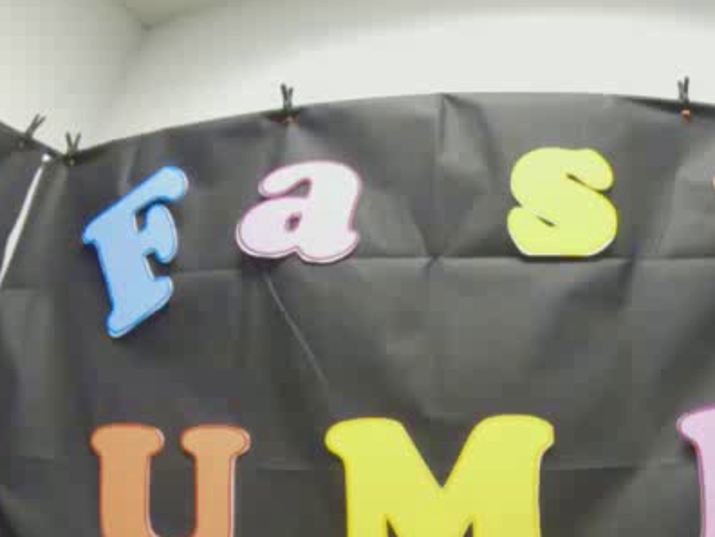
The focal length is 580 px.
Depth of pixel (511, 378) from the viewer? Maybe 0.874 m.
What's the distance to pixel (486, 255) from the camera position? Close to 0.997 m.
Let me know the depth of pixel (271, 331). About 1.021 m from the camera.
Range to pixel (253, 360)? Around 1.006 m.
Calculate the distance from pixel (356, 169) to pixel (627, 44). My estimate is 0.756 m.
